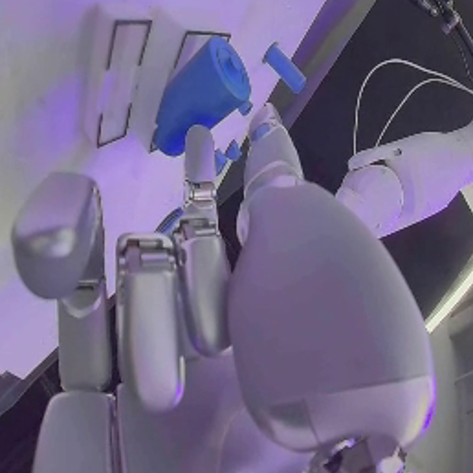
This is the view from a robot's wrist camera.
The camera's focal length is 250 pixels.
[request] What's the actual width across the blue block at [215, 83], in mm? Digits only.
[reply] 29
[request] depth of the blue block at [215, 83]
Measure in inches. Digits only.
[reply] 4
